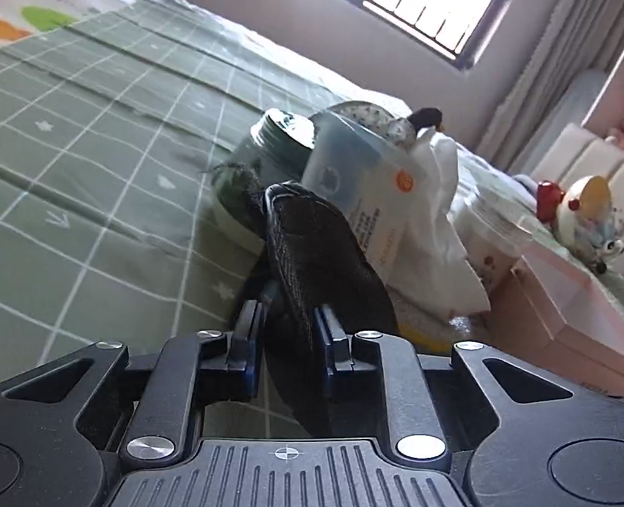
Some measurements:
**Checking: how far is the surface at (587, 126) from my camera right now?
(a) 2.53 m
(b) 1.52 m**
b

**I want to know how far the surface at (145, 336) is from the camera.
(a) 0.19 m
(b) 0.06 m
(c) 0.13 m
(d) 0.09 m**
a

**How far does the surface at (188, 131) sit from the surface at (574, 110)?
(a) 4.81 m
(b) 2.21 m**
b

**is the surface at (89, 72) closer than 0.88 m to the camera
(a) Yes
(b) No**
a

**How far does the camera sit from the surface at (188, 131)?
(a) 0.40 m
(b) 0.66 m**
a

